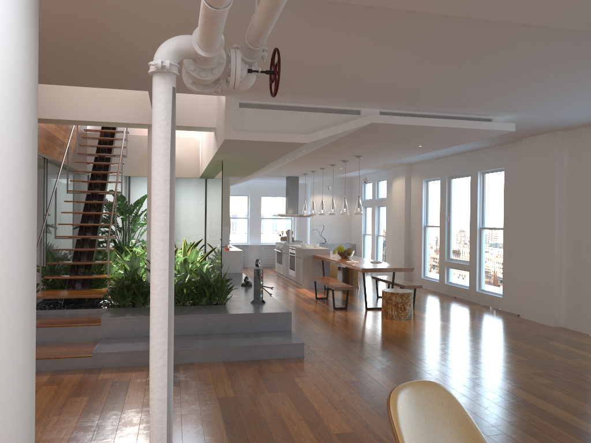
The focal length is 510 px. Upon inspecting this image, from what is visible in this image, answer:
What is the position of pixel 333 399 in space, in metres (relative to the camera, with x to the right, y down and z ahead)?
(0.31, 1.44, 4.13)

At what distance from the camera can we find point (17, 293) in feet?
6.80

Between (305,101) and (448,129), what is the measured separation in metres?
1.79

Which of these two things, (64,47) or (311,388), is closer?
(64,47)

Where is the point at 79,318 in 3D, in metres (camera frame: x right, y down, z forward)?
(-2.43, 1.09, 5.75)

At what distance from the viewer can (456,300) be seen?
9.37 m

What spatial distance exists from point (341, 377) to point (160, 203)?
3.02 m

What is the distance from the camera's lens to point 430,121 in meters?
5.80

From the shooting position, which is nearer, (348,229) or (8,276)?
(8,276)

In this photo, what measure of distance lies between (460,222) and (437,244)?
99cm

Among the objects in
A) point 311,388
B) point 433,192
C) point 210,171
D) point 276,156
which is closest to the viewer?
point 311,388

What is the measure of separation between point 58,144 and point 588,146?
7.35 metres

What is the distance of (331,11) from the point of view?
121 inches

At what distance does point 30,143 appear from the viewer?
6.99ft

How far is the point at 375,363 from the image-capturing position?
5193 mm

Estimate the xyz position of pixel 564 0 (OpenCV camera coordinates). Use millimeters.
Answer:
(1420, -1167, 2706)

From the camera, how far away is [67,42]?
3.68 meters

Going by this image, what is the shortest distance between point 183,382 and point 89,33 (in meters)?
2.92

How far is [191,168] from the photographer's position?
10.5m

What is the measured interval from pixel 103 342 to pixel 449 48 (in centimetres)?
429

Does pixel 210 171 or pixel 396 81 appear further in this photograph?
pixel 210 171

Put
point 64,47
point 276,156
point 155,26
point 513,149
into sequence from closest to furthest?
1. point 155,26
2. point 64,47
3. point 276,156
4. point 513,149

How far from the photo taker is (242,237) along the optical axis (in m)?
15.4
